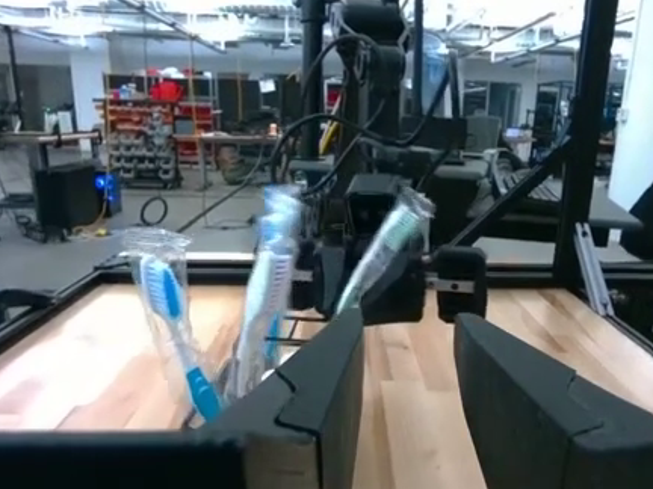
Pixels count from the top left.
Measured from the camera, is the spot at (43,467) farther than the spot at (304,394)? Nope.
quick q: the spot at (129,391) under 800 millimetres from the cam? Yep.
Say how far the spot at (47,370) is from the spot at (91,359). 41 millimetres.
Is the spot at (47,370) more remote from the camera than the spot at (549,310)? Nope.
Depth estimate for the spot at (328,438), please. 65 millimetres.
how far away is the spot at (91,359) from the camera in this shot 550 millimetres.
